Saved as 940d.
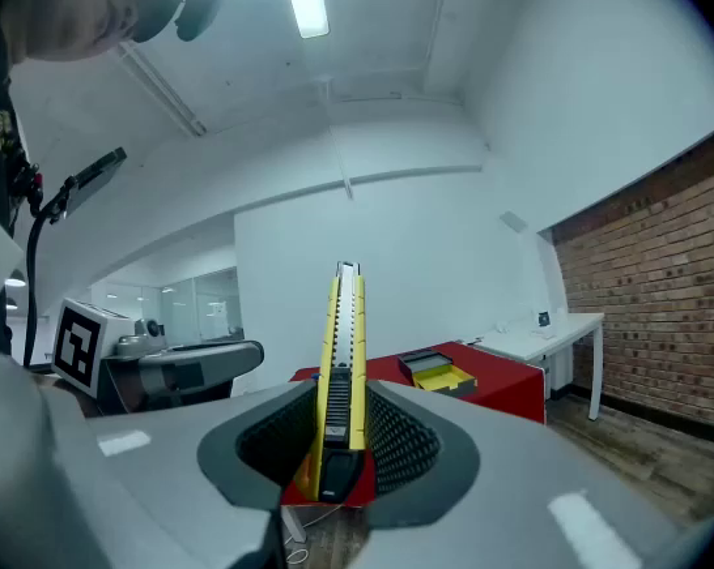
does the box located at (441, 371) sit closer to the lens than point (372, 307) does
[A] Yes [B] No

A

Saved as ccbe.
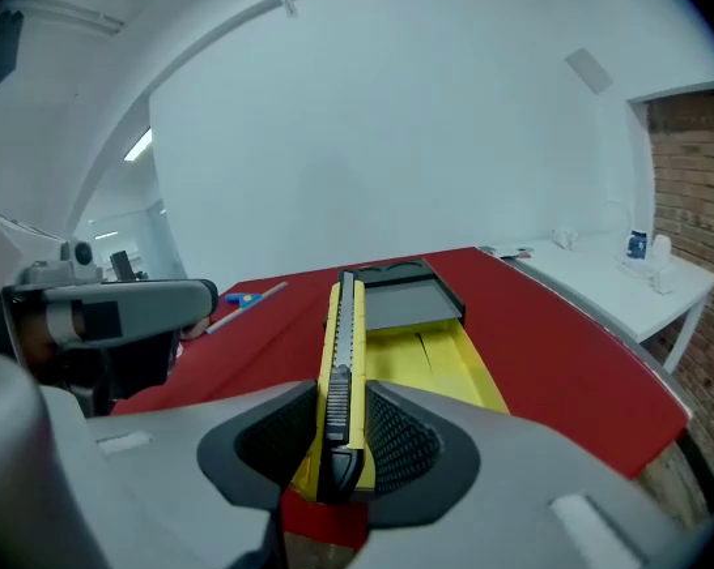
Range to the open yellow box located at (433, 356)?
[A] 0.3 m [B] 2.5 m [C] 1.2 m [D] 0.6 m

A

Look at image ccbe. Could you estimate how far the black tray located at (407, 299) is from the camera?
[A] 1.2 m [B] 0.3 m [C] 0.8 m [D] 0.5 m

B

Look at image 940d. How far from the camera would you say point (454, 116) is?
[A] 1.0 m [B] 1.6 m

B

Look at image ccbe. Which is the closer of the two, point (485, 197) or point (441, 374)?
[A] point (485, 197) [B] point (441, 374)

B

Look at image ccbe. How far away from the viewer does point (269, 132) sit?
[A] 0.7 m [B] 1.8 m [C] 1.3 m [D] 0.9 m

A

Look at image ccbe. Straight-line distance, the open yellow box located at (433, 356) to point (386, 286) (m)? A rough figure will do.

0.2 m.

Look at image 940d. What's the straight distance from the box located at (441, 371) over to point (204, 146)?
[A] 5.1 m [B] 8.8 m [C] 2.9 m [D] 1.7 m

C

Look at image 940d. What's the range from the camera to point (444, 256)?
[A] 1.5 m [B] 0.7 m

A

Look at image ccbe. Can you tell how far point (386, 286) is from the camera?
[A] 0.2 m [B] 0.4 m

B

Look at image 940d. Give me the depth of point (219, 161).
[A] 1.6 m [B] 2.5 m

A

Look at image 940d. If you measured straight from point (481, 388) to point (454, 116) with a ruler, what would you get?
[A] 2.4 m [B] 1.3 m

A

